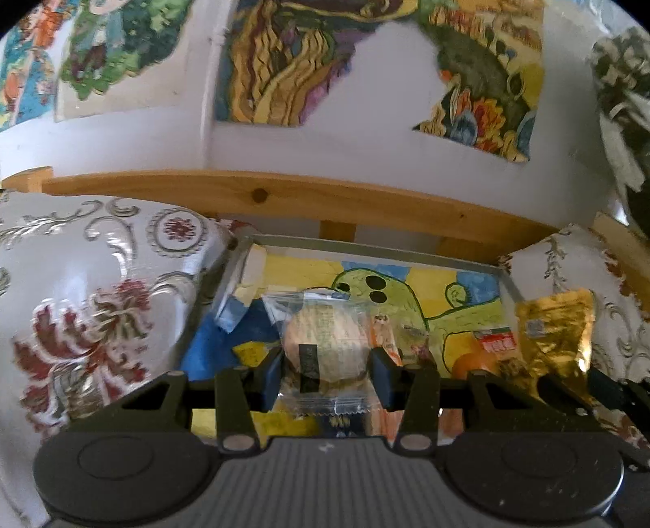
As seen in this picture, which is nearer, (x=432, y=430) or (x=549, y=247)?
(x=432, y=430)

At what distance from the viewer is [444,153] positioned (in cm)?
41.4

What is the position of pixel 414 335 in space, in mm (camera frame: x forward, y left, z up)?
(303, -91, -56)

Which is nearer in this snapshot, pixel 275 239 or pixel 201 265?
pixel 201 265

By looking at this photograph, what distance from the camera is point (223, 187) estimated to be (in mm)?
347

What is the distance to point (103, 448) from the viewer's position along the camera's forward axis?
0.046 m

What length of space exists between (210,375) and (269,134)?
322mm

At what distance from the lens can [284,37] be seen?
1.009 ft

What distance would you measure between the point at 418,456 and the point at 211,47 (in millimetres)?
472

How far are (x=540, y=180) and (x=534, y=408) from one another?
564 mm

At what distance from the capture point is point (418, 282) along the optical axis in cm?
36.2

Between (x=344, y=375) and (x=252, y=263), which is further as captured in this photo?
(x=252, y=263)

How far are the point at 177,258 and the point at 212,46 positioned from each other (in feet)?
1.001

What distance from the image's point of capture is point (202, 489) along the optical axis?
42 mm

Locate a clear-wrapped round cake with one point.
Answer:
[320,345]

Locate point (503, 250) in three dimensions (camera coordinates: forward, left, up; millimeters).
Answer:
(427, -285, 52)

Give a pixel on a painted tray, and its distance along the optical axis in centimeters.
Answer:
(466, 266), 37.3 centimeters

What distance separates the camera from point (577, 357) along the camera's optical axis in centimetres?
14.2

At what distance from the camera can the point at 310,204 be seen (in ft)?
1.222
